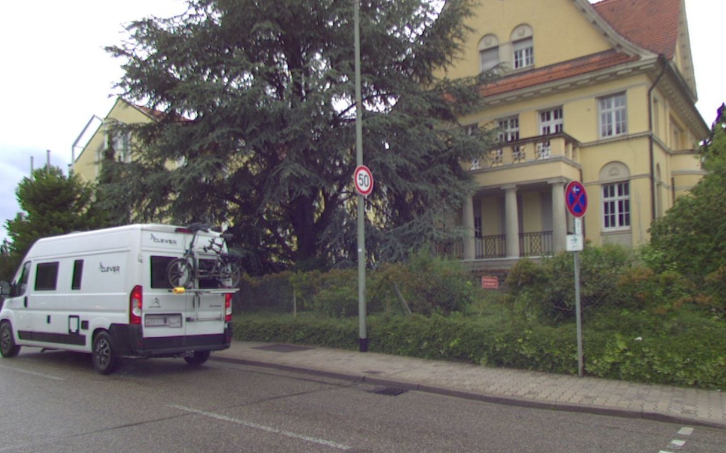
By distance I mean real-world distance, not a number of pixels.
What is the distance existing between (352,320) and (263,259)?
4307 millimetres

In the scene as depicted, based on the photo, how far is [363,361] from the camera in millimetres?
10898

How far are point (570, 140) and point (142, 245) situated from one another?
17.5 m

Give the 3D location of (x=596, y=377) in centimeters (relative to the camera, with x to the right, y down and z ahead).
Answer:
(361, 228, 925)

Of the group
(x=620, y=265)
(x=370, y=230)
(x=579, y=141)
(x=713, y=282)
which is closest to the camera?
(x=713, y=282)

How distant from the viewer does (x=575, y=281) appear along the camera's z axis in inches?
431

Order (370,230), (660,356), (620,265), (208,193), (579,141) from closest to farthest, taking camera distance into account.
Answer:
(660,356) < (620,265) < (370,230) < (208,193) < (579,141)

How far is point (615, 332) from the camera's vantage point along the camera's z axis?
31.2 feet

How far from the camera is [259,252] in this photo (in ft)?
32.2

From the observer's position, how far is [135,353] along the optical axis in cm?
904

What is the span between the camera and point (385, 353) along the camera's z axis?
11727 millimetres

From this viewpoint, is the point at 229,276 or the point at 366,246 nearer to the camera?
the point at 229,276

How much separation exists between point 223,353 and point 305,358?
226cm

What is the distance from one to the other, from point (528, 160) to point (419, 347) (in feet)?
42.4

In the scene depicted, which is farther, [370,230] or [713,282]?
[370,230]

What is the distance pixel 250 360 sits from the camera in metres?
11.2

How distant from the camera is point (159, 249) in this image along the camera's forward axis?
8904 millimetres

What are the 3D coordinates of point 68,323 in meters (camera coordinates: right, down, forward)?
(-5.30, 1.69, 10.44)

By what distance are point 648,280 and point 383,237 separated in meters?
8.18

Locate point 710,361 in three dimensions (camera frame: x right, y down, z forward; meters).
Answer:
(4.98, 1.90, 8.65)

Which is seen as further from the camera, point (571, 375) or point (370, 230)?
point (370, 230)

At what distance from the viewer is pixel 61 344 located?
1055 cm

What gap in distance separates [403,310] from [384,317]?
0.63 metres
